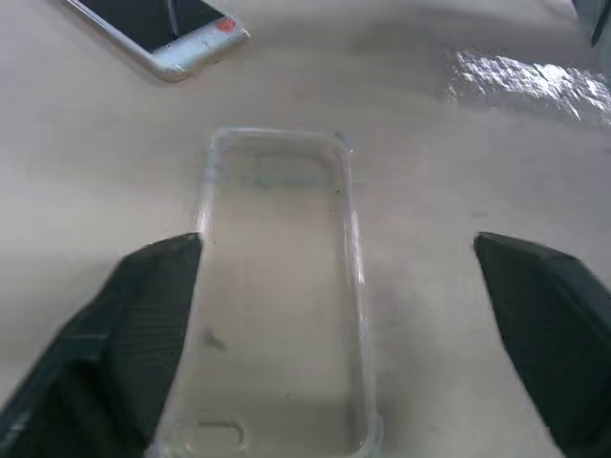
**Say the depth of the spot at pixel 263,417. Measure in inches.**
4.1 in

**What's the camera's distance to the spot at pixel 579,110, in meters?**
0.190 m

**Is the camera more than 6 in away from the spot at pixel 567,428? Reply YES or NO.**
NO

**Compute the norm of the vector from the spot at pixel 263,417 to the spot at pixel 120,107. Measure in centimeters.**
14.5 cm

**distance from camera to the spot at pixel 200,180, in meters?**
0.149 m

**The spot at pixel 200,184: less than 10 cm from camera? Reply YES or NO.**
NO

